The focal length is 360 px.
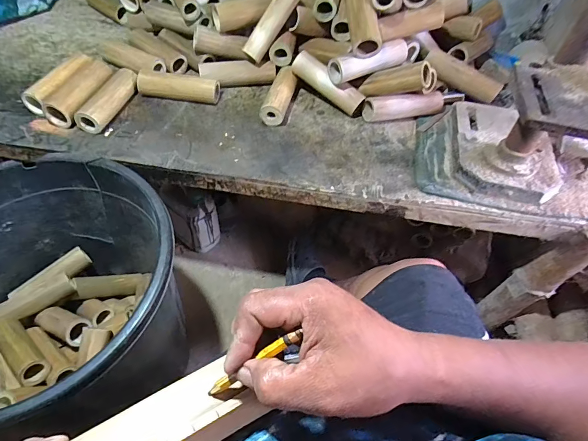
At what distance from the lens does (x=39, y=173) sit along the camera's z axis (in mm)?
704

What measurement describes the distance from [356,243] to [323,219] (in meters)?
0.125

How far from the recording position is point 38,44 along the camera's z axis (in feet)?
3.100

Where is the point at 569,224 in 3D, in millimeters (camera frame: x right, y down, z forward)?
(485, 8, 675)

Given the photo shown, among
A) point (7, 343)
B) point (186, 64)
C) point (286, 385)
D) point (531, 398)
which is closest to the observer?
point (286, 385)

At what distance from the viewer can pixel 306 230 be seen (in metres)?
1.199

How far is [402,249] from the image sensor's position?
108.1 cm

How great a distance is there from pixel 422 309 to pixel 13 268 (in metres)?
0.864

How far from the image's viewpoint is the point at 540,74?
539mm

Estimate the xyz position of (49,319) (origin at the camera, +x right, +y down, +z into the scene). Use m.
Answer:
(-0.522, 0.211, 0.741)

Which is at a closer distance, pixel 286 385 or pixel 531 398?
pixel 286 385

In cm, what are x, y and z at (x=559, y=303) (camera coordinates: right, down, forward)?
(63.1, 19.8, 91.3)

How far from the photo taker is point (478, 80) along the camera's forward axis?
32.94 inches

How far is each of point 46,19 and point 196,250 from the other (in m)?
0.813

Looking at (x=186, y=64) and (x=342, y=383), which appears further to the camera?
(x=186, y=64)

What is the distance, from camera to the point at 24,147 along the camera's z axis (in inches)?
28.37

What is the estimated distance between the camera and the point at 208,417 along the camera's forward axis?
23.4 cm

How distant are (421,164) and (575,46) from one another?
11.35 inches

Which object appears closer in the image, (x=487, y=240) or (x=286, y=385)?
(x=286, y=385)

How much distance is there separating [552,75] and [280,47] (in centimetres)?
53.5

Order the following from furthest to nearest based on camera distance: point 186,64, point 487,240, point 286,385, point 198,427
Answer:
point 487,240 > point 186,64 > point 198,427 > point 286,385

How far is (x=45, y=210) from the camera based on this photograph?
0.770 m

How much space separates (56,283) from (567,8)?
1.403m
